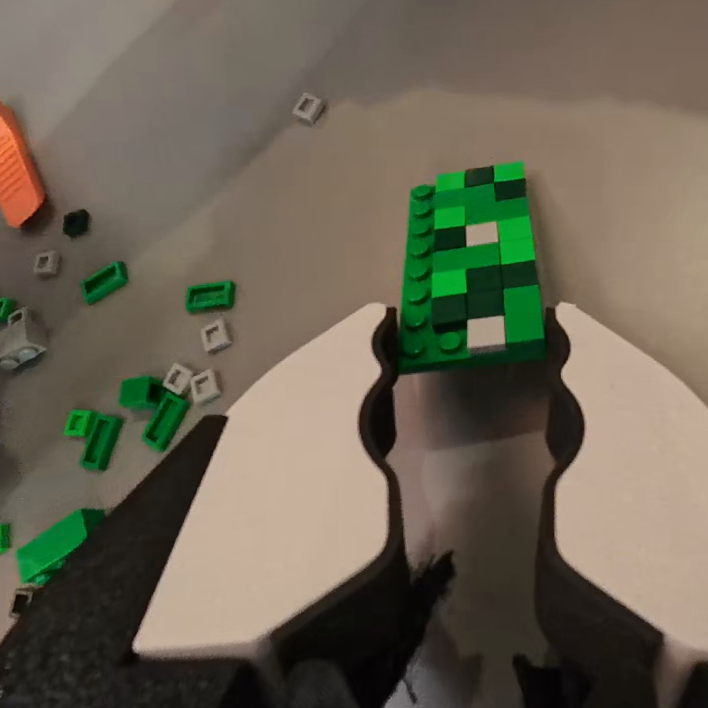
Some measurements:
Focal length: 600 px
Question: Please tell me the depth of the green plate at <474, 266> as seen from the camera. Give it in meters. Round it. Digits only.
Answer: 0.13

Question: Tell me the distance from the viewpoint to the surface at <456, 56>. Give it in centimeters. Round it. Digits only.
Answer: 18

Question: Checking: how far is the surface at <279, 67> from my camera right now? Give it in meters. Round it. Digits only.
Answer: 0.22

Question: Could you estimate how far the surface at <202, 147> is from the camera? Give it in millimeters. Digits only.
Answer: 223

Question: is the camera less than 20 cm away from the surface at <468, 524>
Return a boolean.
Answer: True

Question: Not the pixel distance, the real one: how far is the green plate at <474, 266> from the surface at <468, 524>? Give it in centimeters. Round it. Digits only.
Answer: 6

